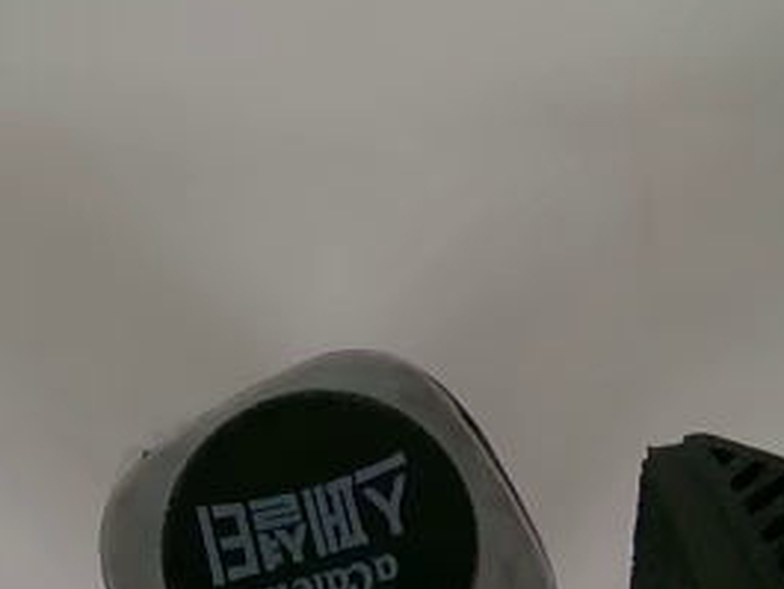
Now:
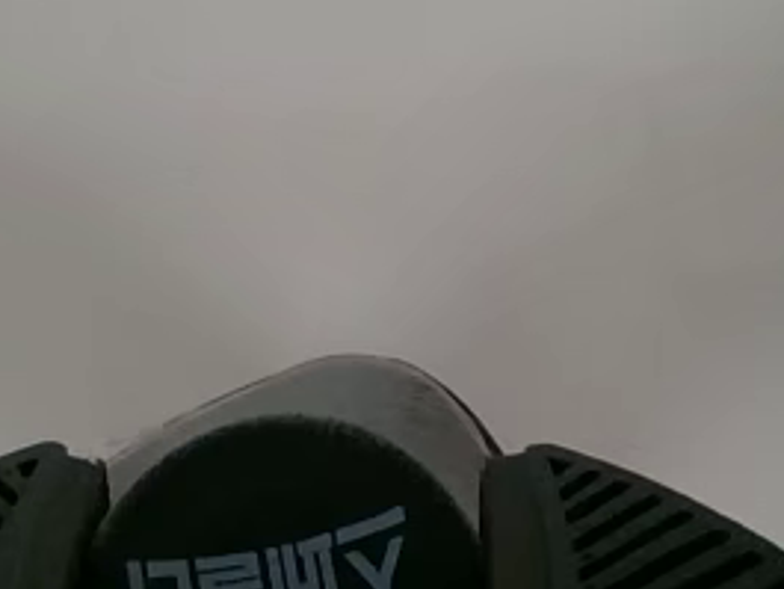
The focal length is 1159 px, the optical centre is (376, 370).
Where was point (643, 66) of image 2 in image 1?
[627, 102]
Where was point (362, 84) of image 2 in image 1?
[375, 119]
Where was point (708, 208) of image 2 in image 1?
[686, 228]
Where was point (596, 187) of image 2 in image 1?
[585, 210]
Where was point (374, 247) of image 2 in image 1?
[386, 265]
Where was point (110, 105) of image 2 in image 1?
[149, 139]
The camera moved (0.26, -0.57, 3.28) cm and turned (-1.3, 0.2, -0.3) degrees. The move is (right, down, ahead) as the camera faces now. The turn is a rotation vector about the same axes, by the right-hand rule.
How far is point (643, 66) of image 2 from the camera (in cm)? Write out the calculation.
Same point in image 1: (627, 102)
Lens distortion: small
Without the rotation = (627, 102) rotated by (1.3, -0.2, 0.3) degrees = (626, 76)
Parallax in x = 626 - 643 = -17 px
Pixels from centre = 626 - 376 = 250 px
Depth = (focal length * move right - pixels from centre * move ahead) / parallax = (1159 * 0.26 - 250 * 3.28) / (-17) = (301.34 - 820) / (-17) = -518.66 / (-17) = 30.5 cm
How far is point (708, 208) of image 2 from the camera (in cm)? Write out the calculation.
Same point in image 1: (686, 228)
Lens distortion: small
Without the rotation = (686, 228) rotated by (1.3, -0.2, 0.3) degrees = (683, 203)
Parallax in x = 683 - 708 = -25 px
Pixels from centre = 683 - 376 = 307 px
Depth = (focal length * move right - pixels from centre * move ahead) / parallax = (1159 * 0.26 - 307 * 3.28) / (-25) = (301.34 - 1006.96) / (-25) = -705.62 / (-25) = 28.2 cm
